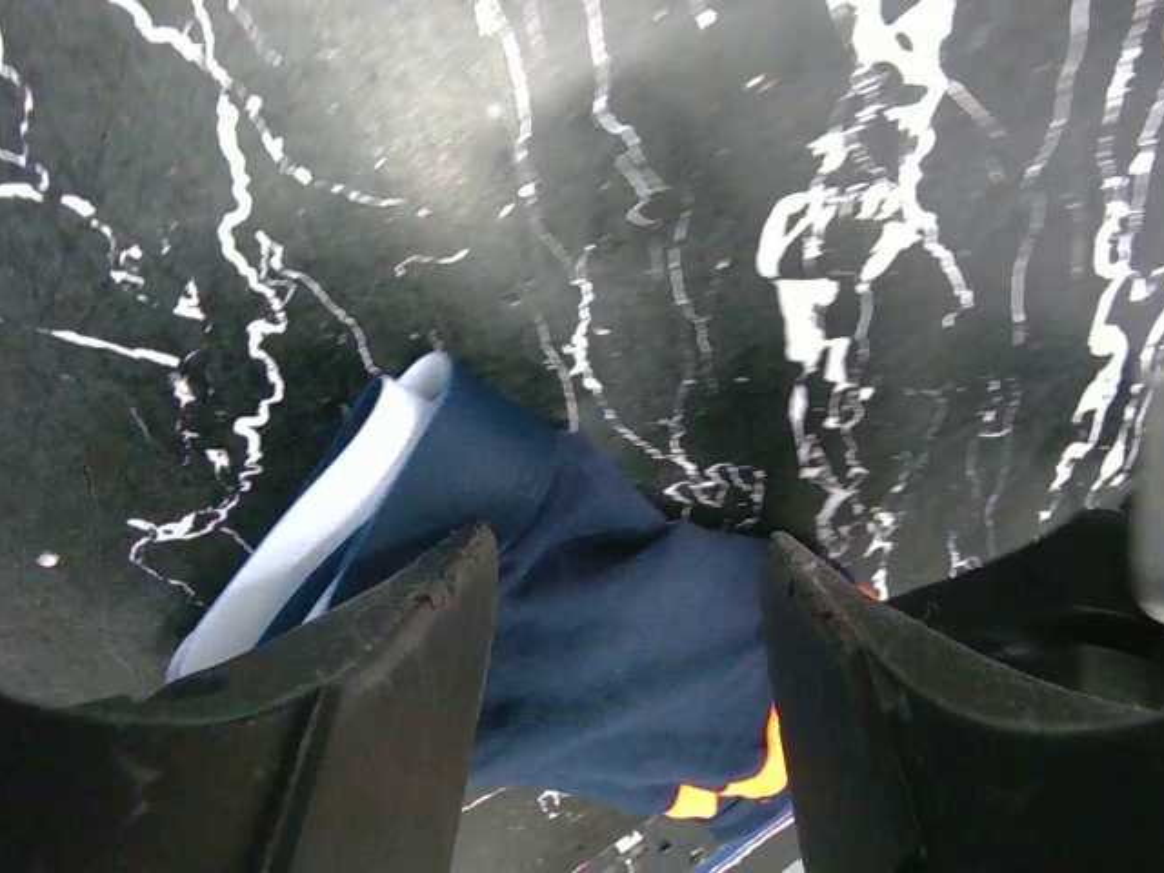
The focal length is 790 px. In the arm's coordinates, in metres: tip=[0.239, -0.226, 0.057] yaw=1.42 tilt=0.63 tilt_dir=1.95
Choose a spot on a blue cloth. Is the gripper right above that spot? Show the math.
Blue cloth: at (626, 682)
Spot straight below the gripper: (567, 479)
Gap right in the image: about 0.011 m
Gap up in the image: about -0.066 m
Image right, in the arm's axes = (cos(yaw), sin(yaw)) = (cos(1.42), sin(1.42)) = (0.150, 0.989)
Image up, in the arm's axes = (-sin(yaw), cos(yaw)) = (-0.989, 0.150)
Move = gap right * image right + gap up * image up = 0.011 * (0.150, 0.989) + (-0.066) * (-0.989, 0.150) = (0.067, 0.001) m
Target = tip + move = (0.239, -0.226) + (0.067, 0.001) = (0.306, -0.225) m
Distance to move = sqrt(0.067^2 + 0.001^2) = 0.067 m
Lined up (within 0.02 m)? 0.067 >= 0.02, so no
